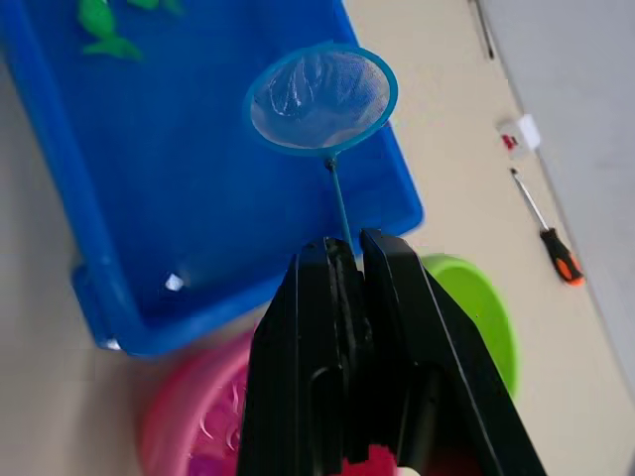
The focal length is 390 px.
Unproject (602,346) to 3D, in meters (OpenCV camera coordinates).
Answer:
(0.409, 0.161, 0.550)

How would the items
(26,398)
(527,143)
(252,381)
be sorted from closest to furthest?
(252,381), (26,398), (527,143)

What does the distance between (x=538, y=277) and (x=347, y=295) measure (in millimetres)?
503

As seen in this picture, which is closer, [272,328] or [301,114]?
[272,328]

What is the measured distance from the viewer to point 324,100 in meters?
0.19

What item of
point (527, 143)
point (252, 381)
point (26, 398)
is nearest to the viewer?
point (252, 381)

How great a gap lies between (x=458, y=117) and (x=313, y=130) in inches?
13.16

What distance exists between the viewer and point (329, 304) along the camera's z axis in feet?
0.21

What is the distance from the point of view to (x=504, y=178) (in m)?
0.49

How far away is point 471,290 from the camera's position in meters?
0.29

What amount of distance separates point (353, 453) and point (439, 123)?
42.0 centimetres

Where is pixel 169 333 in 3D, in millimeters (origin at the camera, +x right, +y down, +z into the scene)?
(-67, 45, 176)

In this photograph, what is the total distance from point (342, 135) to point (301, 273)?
12.6 cm

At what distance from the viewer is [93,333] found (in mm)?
193

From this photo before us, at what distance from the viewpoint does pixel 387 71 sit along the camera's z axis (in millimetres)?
190

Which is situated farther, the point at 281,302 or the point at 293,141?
the point at 293,141

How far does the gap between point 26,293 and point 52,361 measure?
35 mm

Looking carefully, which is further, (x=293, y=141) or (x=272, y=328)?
(x=293, y=141)

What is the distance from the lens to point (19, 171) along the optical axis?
18.5cm

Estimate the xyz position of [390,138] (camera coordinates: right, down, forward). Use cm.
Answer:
(4.9, -6.5, 26.2)

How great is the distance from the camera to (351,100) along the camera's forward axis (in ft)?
0.62

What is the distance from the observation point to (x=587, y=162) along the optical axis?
520 millimetres

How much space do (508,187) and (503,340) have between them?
27.1cm
